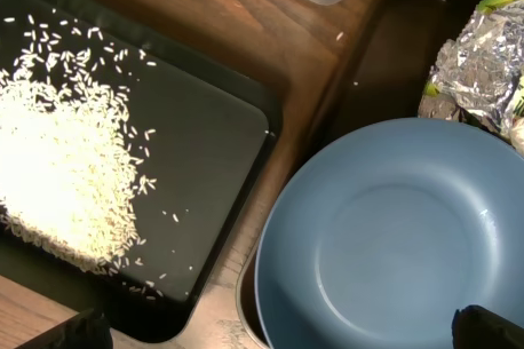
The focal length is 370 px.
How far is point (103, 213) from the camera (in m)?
0.277
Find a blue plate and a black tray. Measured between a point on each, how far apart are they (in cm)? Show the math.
Blue plate: pixel (415, 230), depth ≈ 27.7 cm
Black tray: pixel (212, 111), depth ≈ 27.3 cm
Gap across the image ≈ 17.5 cm
Depth gap = 27.7 - 27.3 = 0.4 cm
Distance = √(gap across the image² + depth gap²) = √(17.5² + 0.4²) = 17.5 cm
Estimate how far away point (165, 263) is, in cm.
28.0
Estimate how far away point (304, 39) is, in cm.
27.2
